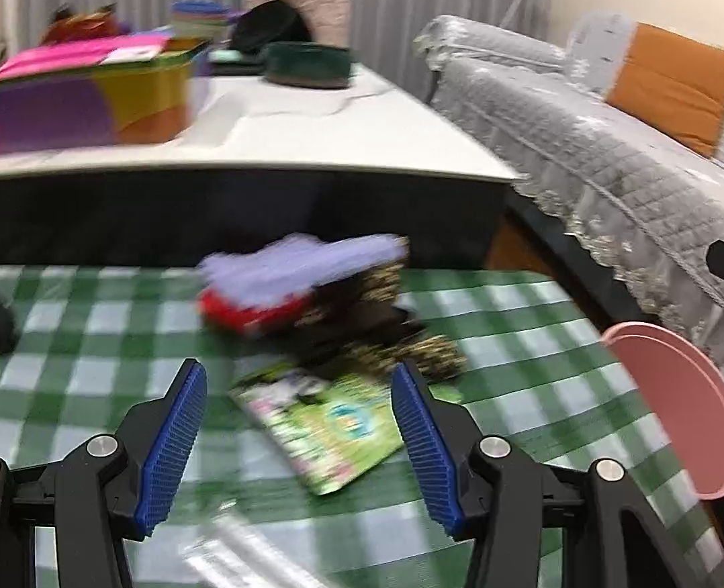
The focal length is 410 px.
depth check: pixel [335, 132] vs pixel [260, 221], which is farther Pixel [335, 132].
How far does the camera sit from pixel [170, 57]? 0.259 m.
Which lies at a shorter distance from the camera: pixel [528, 124] or pixel [269, 103]? Pixel [269, 103].
Estimate the distance that separates pixel [335, 132] and pixel [260, 221]. 0.120 m.
